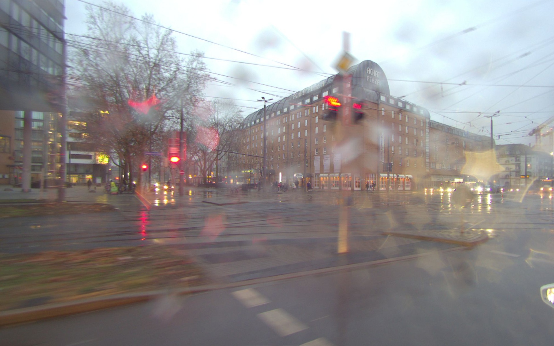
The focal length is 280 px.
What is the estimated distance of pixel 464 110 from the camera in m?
23.6

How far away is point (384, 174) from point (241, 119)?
35.5 metres

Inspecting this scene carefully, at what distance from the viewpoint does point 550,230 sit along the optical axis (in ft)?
29.7

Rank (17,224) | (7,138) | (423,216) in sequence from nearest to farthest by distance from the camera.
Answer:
1. (17,224)
2. (423,216)
3. (7,138)

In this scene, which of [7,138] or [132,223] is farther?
[7,138]

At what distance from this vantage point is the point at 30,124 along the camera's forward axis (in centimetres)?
3536

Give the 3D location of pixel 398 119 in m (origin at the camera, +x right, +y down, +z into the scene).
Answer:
(29.89, -13.52, 71.31)

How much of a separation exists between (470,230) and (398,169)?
6768 cm

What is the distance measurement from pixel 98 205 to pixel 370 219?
1361cm

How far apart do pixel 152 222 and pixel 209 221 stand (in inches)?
81.4

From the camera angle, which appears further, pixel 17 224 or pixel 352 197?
pixel 17 224

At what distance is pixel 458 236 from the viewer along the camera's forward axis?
725 centimetres

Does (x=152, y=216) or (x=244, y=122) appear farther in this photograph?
(x=244, y=122)

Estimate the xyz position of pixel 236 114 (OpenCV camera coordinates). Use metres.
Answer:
(-9.39, -12.66, 62.15)

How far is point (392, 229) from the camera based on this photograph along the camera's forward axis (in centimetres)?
859

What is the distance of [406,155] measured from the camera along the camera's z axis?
7405cm

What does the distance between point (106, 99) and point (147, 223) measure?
2144 cm

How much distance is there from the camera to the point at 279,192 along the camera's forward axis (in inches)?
1609

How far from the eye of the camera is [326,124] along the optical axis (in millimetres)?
6203

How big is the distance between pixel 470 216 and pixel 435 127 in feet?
45.6

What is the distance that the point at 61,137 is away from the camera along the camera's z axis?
17079mm

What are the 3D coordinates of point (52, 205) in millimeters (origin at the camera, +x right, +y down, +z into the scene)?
(-12436, 1591, 15623)

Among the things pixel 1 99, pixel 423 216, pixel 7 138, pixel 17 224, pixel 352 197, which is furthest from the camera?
pixel 7 138
